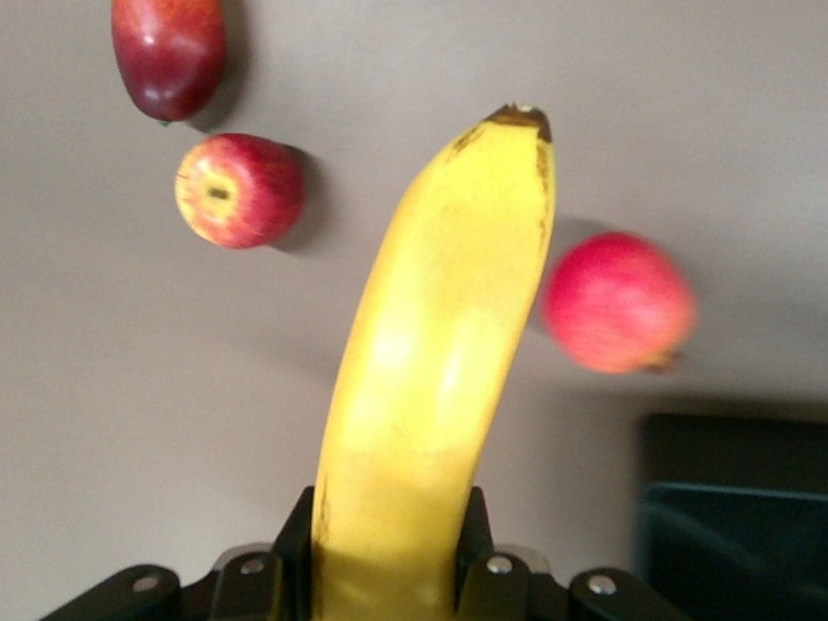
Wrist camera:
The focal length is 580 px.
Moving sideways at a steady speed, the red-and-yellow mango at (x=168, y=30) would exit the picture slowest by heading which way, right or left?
right

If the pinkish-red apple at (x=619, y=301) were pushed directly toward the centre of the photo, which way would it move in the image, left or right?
left

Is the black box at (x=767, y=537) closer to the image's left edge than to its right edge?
no

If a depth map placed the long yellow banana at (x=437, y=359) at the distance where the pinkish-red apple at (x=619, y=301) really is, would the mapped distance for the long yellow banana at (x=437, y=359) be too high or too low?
too high

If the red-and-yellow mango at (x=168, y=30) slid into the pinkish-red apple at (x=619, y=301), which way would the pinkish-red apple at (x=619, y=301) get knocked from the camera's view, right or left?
right

